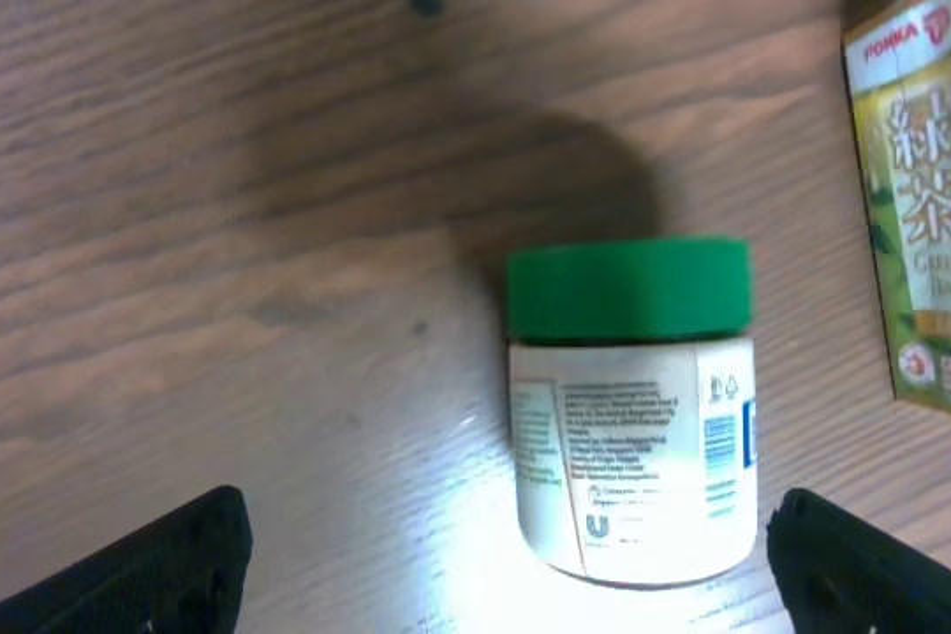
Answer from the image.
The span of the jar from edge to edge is 6.3 cm.
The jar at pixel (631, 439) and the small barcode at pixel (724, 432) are 2.3 cm apart.
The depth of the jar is 13.4 cm.
